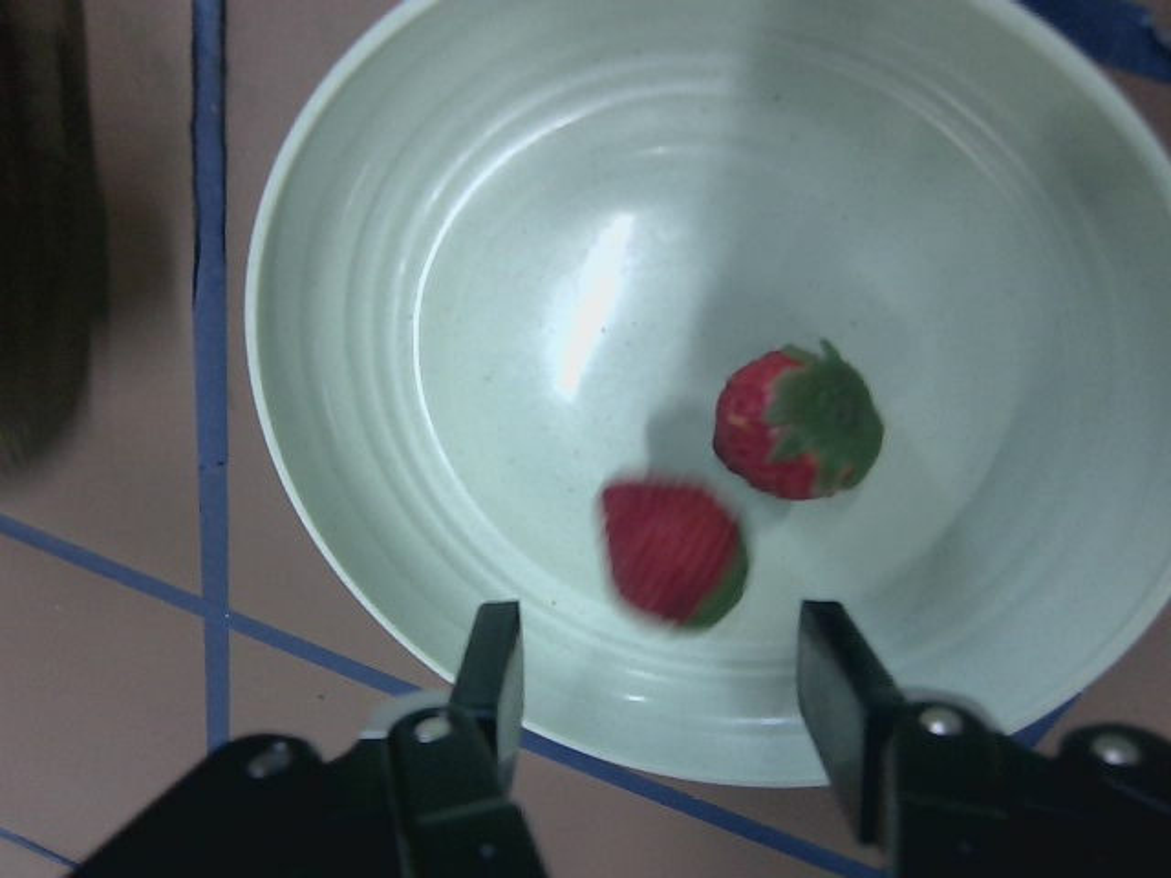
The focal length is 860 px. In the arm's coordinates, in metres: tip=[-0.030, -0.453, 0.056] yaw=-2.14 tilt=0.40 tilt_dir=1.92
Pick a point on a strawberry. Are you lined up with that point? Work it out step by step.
Strawberry: at (798, 425)
Spot straight below the gripper: (695, 531)
Offset right in the picture ≈ 0.020 m
Offset up in the picture ≈ 0.030 m
Picture right, in the arm's axes = (cos(yaw), sin(yaw)) = (cos(-2.14), sin(-2.14)) = (-0.539, -0.842)
Picture up, in the arm's axes = (-sin(yaw), cos(yaw)) = (0.842, -0.539)
Move = offset right · picture right + offset up · picture up = 0.020 · (-0.539, -0.842) + 0.030 · (0.842, -0.539) = (0.014, -0.033) m
Goal = tip + move = (-0.030, -0.453) + (0.014, -0.033) = (-0.016, -0.486) m
Length of the move = √(0.014² + (-0.033)²) = 0.036 m
Lined up (within 0.02 m)? 0.036 ≥ 0.02, so no
